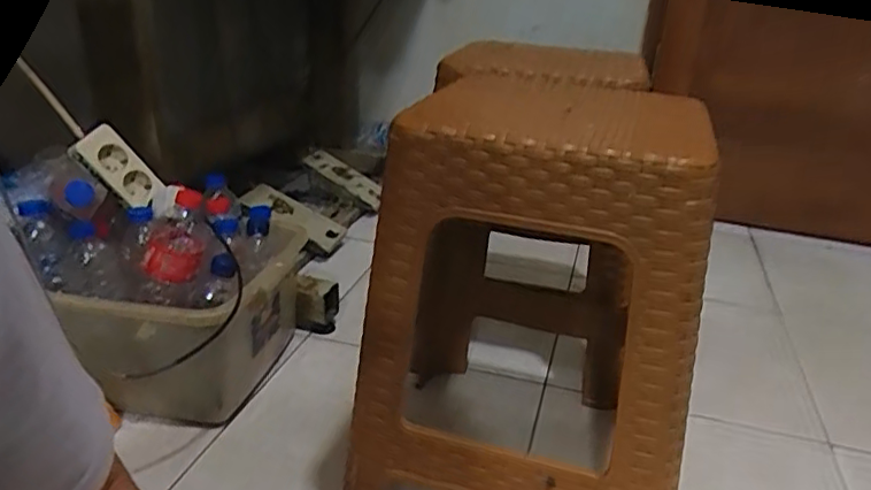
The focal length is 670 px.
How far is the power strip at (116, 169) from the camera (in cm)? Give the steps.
Opposite edges: (84, 135), (153, 197)
Actual size ≈ 12.5 cm
Apparent size = √((153 - 84)² + (197 - 135)²) = 93 px
Depth = focal length × actual size / apparent size = 670 × 12.5 / 93 = 90.1 cm
